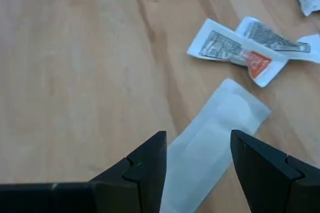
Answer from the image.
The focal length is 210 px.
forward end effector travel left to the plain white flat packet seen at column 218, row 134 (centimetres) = 1.4
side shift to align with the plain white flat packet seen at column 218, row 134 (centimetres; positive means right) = 1.4
